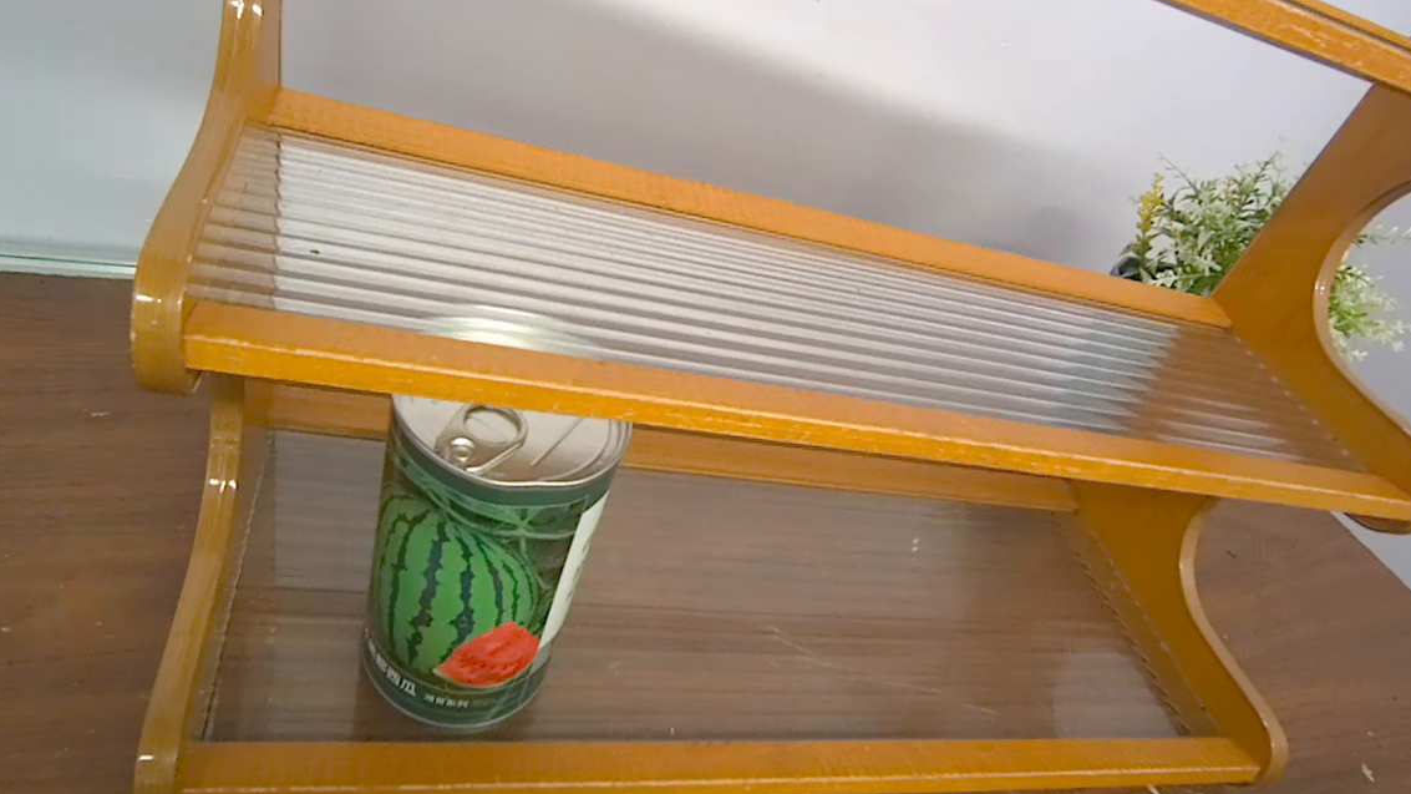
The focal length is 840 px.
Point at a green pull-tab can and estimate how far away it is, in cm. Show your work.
Location: (473, 577)
Opposite edges: (371, 556), (577, 581)
Span in pixels = √((577 − 371)² + (581 − 556)²) = 208 px
Real span ≈ 6.7 cm
Depth = focal length × real span / span in pixels = 840 × 6.7 / 208 = 27.1 cm
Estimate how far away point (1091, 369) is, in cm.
36.0
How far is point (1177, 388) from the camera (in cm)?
37.3
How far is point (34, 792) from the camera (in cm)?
27.2
